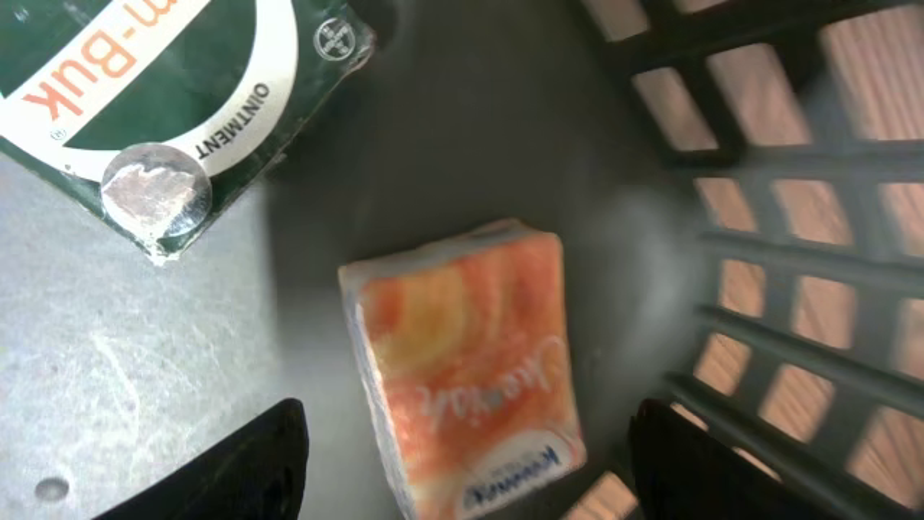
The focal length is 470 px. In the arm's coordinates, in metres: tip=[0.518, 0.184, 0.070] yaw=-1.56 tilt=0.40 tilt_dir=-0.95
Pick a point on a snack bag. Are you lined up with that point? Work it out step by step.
Snack bag: at (454, 304)
Going straight down, the gripper lands at: (433, 381)
Offset right in the picture ≈ 0.005 m
Offset up in the picture ≈ 0.019 m
Picture right, in the arm's axes = (cos(yaw), sin(yaw)) = (cos(-1.56), sin(-1.56)) = (0.011, -1.000)
Picture up, in the arm's axes = (-sin(yaw), cos(yaw)) = (1.000, 0.011)
Move = offset right · picture right + offset up · picture up = 0.005 · (0.011, -1.000) + 0.019 · (1.000, 0.011) = (0.019, -0.005) m
New position = tip + move = (0.518, 0.184) + (0.019, -0.005) = (0.537, 0.179) m
Distance to move = √(0.019² + (-0.005)²) = 0.01965 m
Lined up (within 0.02 m)? 0.01965 < 0.02, so yes
